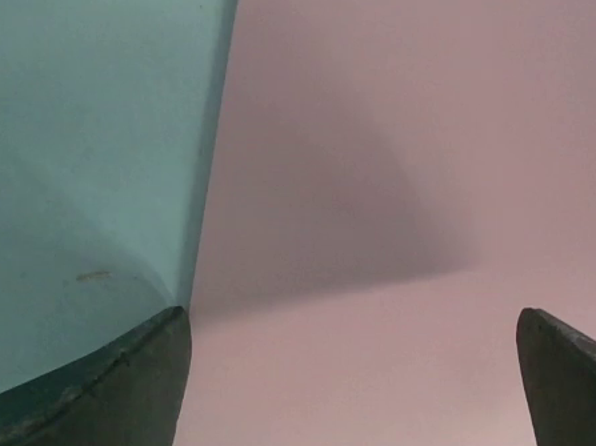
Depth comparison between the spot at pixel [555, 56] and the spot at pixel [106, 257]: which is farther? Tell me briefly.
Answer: It would be the spot at pixel [555, 56].
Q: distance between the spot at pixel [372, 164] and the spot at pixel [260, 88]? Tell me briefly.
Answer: Somewhere around 4 cm.
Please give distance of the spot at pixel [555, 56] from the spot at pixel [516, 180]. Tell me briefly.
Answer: Roughly 4 cm.
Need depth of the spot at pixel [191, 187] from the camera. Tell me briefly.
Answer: Estimated at 15 cm.
